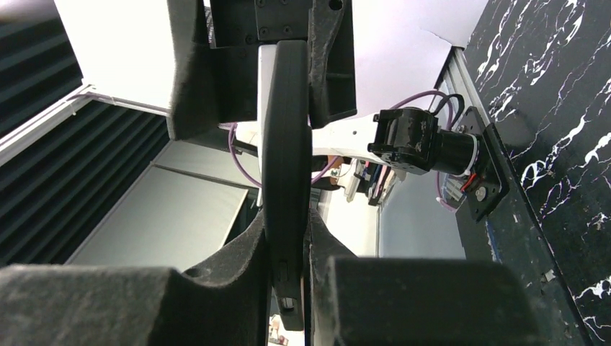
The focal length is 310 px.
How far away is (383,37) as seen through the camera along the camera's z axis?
0.656 meters

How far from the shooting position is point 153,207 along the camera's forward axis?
3.068 m

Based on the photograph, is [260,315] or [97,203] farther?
[97,203]

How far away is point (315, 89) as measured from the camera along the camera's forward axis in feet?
0.460

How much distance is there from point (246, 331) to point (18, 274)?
0.141ft

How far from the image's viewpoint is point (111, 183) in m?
2.948

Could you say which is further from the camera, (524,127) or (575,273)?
(524,127)

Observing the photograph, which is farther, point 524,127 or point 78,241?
point 78,241

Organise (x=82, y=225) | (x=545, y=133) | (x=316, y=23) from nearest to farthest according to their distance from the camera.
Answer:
(x=316, y=23) → (x=545, y=133) → (x=82, y=225)

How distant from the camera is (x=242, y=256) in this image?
0.085m

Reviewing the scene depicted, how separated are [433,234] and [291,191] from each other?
1.718 feet

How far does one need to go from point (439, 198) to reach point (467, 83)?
0.696ft

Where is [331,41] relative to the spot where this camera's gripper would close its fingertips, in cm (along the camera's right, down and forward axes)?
(2.1, -8.6, 1.0)

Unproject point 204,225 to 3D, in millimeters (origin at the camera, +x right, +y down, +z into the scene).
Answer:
(-984, 481, 3016)

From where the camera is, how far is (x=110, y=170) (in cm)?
287.6

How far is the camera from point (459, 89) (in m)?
0.590

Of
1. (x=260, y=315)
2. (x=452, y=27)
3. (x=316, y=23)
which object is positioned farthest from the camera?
(x=452, y=27)

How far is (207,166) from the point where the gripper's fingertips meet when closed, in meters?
3.477

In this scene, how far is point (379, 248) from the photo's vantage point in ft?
3.020

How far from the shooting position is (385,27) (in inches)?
25.28

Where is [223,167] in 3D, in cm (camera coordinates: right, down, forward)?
(-91.8, -9.5, 345.5)

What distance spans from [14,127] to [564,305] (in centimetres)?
264.5

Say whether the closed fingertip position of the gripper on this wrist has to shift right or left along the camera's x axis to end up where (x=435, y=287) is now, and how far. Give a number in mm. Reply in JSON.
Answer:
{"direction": "right", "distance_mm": 21}

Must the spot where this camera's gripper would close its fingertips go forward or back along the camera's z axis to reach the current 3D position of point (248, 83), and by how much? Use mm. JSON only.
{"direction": "forward", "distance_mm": 61}

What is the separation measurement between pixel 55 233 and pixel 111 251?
0.460 meters

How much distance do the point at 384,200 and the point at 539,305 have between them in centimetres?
72.5

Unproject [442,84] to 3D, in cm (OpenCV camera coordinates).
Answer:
(30.1, -20.1, 68.4)
